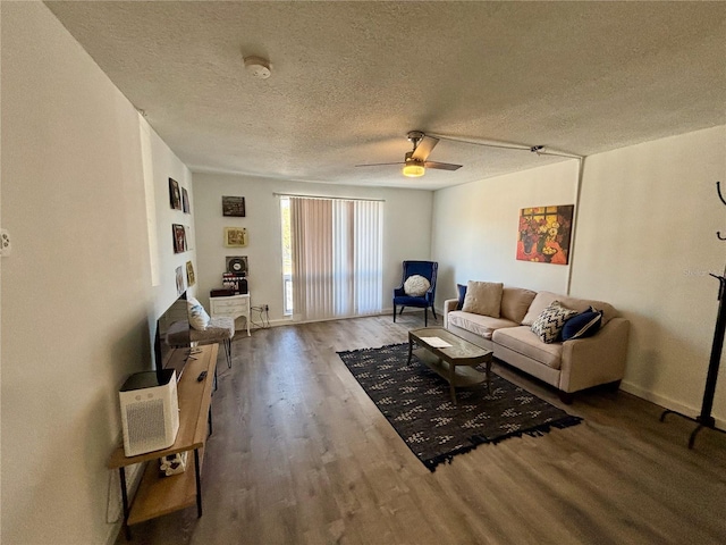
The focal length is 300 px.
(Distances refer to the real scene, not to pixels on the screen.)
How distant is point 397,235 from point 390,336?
2.04 meters

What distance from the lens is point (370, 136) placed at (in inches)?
102

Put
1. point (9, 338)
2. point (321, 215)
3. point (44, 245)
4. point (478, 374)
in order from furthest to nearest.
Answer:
point (321, 215)
point (478, 374)
point (44, 245)
point (9, 338)

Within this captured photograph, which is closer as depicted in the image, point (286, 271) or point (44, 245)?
point (44, 245)

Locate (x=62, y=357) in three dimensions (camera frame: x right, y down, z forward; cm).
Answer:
(-116, 33, 115)

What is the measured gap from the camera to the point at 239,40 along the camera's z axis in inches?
51.8

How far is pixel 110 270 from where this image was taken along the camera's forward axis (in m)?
1.59

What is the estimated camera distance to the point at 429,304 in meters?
4.95

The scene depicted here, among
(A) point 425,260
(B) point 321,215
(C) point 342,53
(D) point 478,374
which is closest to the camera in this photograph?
(C) point 342,53

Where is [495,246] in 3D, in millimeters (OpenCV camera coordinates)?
(1980, -382, 4469)

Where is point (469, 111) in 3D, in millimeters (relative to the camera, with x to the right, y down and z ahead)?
(736, -1113, 2068)

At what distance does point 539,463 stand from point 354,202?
166 inches

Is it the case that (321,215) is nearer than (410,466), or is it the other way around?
(410,466)

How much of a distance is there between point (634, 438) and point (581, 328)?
34.8 inches

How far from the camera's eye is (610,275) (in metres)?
3.07

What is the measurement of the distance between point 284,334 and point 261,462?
8.52 feet

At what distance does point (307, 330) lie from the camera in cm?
470

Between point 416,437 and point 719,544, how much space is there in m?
1.58

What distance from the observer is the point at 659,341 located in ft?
8.82

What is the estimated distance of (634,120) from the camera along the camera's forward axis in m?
2.23

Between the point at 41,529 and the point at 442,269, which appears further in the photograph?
the point at 442,269

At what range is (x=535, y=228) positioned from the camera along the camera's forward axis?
383 centimetres

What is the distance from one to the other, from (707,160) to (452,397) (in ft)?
9.36
